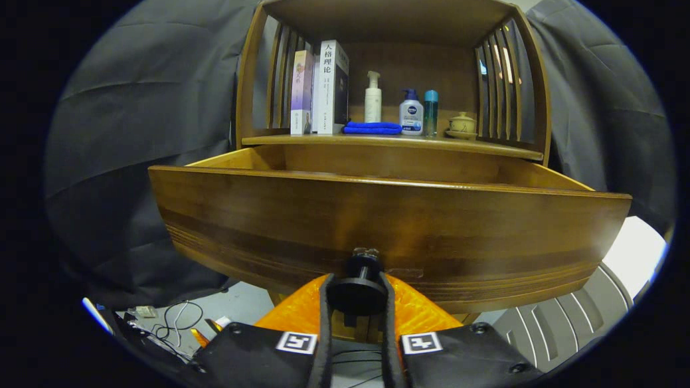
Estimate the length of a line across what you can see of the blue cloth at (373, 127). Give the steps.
True size ≈ 13.3 cm
Opposite edges: (343, 127), (401, 128)
Size in pixels = √((401 − 343)² + (128 − 127)²) = 58 px
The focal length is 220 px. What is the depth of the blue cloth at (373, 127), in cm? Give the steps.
Distance = focal length × true size / size in pixels = 220 × 13.3 / 58 = 50.4 cm
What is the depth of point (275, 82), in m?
0.439
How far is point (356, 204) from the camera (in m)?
0.139
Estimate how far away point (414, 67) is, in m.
0.545
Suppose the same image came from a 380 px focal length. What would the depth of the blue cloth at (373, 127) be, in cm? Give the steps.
Distance = focal length × true size / size in pixels = 380 × 13.3 / 58 = 87.1 cm
